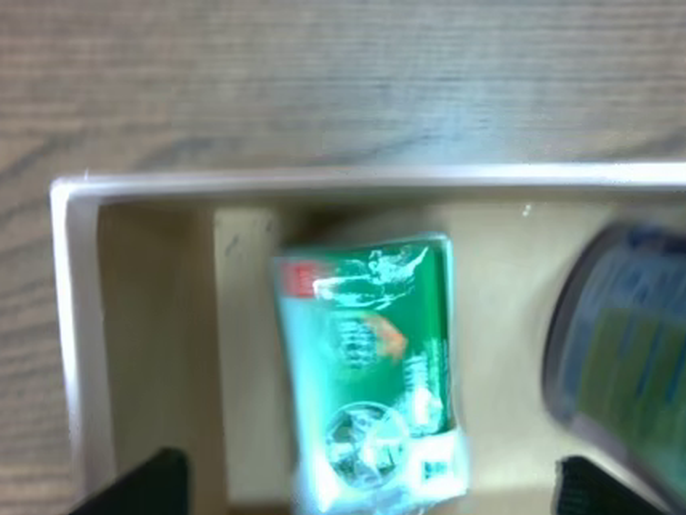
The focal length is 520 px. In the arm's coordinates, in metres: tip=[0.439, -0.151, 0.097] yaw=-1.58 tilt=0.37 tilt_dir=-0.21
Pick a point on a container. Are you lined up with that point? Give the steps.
Container: pixel (169, 239)
Spot straight below the gripper: (358, 379)
Offset right in the image ≈ -0.052 m
Offset up in the image ≈ 0.043 m
Image right, in the arm's axes = (cos(yaw), sin(yaw)) = (cos(-1.58), sin(-1.58)) = (-0.009, -1.000)
Image up, in the arm's axes = (-sin(yaw), cos(yaw)) = (1.000, -0.009)
Move = offset right × image right + offset up × image up = -0.052 × (-0.009, -1.000) + 0.043 × (1.000, -0.009) = (0.043, 0.052) m
Target = tip + move = (0.439, -0.151) + (0.043, 0.052) = (0.482, -0.099) m
Length of the move = √(0.043² + 0.052²) = 0.067 m
Lined up (within 0.02 m)? 0.067 ≥ 0.02, so no
